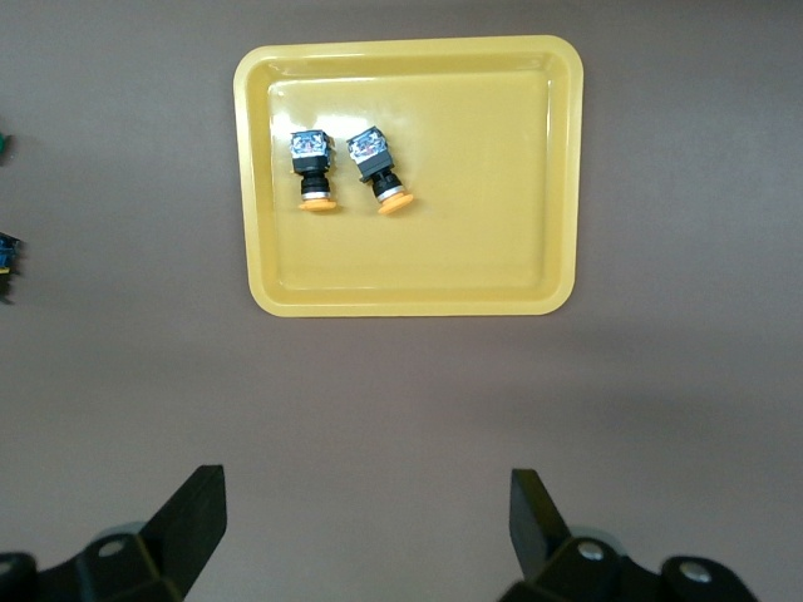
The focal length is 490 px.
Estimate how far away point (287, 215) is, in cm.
51.8
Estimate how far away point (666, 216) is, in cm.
49.6
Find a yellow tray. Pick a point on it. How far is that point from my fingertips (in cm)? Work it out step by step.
Where the fingertips would meet: pixel (372, 479), depth: about 16.4 cm
Yellow tray: pixel (502, 187), depth: about 50.1 cm
Ahead = object depth - fingertip depth = 50.1 - 16.4 = 33.7 cm
Right of the fingertips: about 11.2 cm
Down from the fingertips: about -17.9 cm
Distance = sqrt(ahead^2 + right^2 + down^2) = sqrt(33.7^2 + 11.2^2 + (-17.9)^2) = 39.8 cm
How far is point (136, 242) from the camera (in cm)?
53.3
